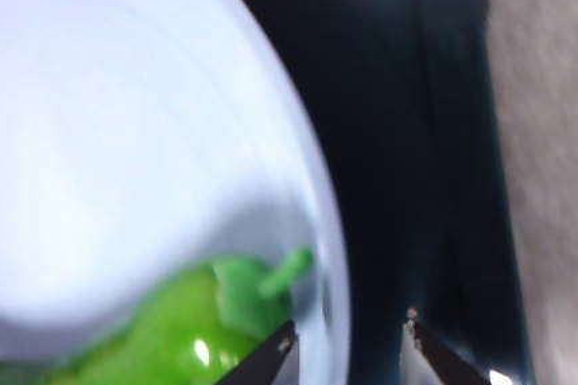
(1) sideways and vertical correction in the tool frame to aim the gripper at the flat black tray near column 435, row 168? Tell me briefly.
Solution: The gripper should go 0.7 in right and 1.4 in up.
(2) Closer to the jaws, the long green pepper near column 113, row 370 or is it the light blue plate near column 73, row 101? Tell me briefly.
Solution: The long green pepper — that one's closer.
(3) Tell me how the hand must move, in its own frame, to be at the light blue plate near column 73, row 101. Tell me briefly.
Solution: Shift 3.0 in left, 1.7 in up and 2.1 in forward.
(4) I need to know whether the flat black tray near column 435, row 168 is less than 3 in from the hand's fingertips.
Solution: Yes.
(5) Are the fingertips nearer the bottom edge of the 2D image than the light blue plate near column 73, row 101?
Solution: Yes.
